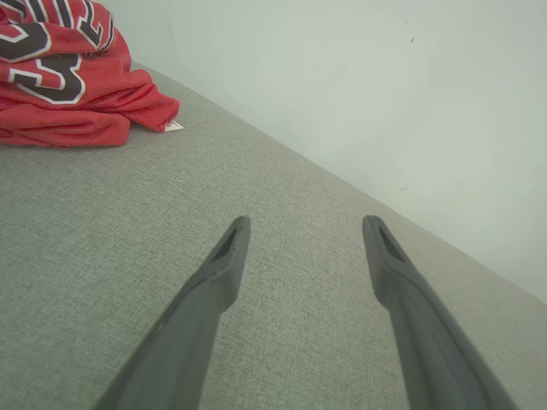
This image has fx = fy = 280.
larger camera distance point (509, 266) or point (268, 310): Point (509, 266).
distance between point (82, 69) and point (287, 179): 23 cm.
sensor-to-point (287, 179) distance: 36 cm.
